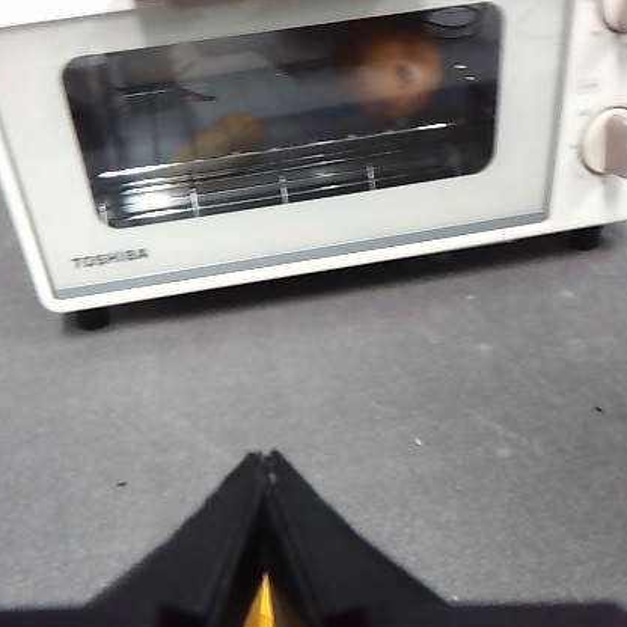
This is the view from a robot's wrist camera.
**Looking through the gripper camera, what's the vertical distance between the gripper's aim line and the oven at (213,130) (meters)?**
0.046 m up

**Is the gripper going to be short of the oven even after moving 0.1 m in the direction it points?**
Yes

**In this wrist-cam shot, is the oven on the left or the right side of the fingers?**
Left

